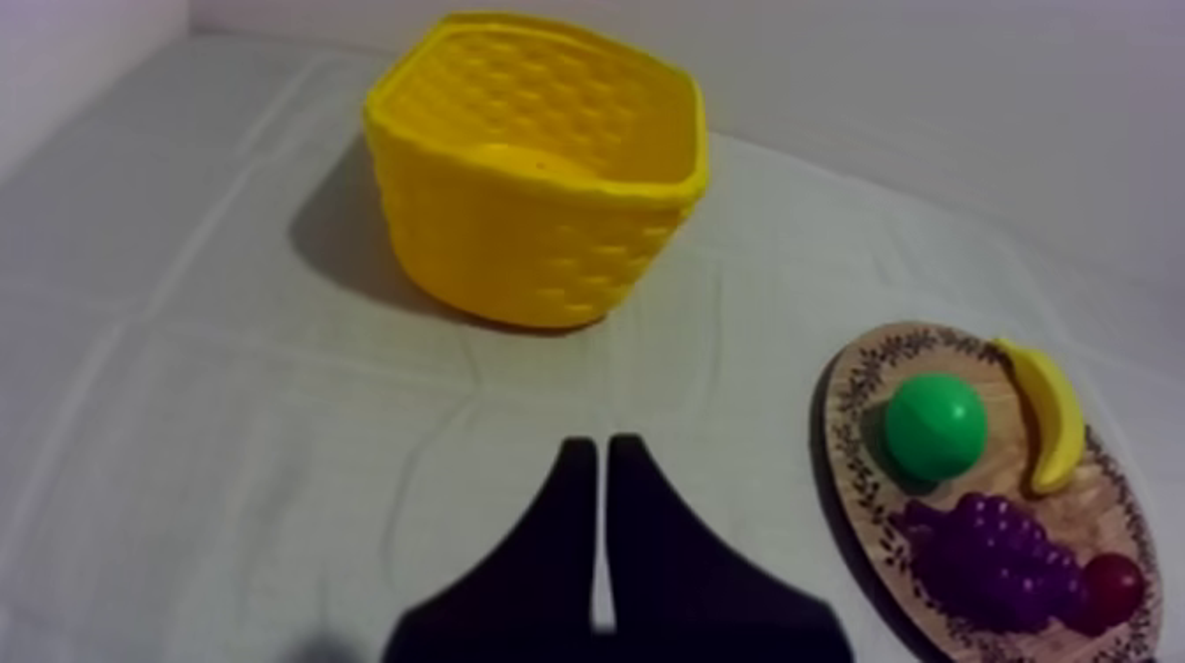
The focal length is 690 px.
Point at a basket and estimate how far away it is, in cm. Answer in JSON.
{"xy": [529, 247], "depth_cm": 36.1}
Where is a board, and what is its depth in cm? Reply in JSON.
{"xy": [845, 441], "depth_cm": 39.3}
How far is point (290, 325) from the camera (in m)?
0.374
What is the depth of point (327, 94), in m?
0.591
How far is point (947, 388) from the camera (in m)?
0.377
